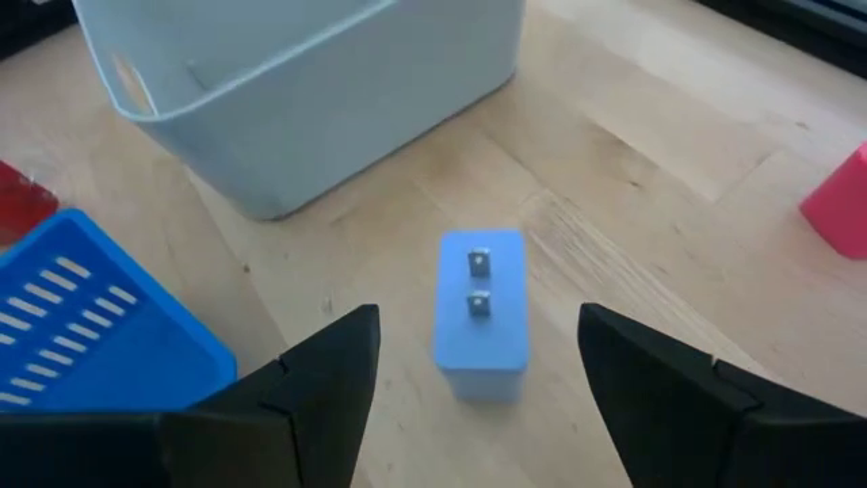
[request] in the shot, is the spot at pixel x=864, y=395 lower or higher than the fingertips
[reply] Lower
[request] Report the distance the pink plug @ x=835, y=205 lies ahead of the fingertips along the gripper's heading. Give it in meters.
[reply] 0.072m
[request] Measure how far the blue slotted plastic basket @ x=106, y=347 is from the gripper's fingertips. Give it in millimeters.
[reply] 183mm
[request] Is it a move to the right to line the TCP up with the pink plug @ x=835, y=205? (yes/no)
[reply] Yes
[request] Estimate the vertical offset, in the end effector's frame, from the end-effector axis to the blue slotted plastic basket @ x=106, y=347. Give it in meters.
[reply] Down: 0.056m
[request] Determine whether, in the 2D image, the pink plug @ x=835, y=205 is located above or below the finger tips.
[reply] Above
